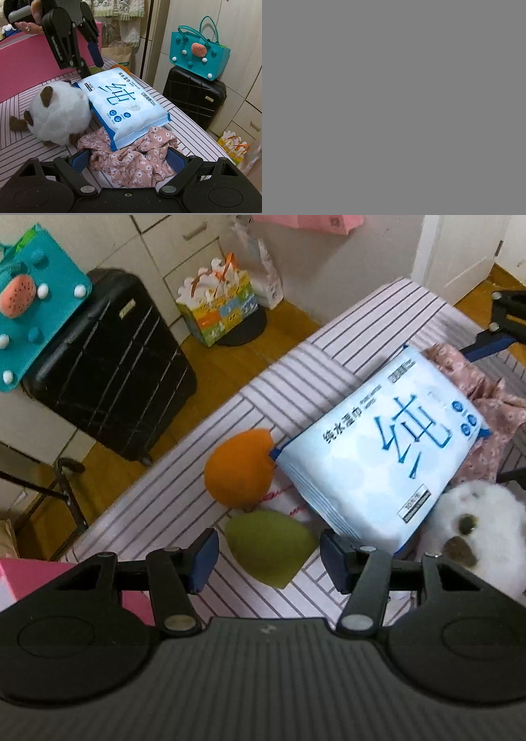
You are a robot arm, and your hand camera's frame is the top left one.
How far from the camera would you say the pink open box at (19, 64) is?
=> 19.2 cm.
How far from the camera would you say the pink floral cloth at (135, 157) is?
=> 12.2 cm.
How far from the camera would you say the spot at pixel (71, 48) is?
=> 16.2 cm.
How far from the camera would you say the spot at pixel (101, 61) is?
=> 25.8 cm.
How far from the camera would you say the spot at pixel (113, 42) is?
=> 115.9 cm.
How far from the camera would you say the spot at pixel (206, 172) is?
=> 7.4 cm.
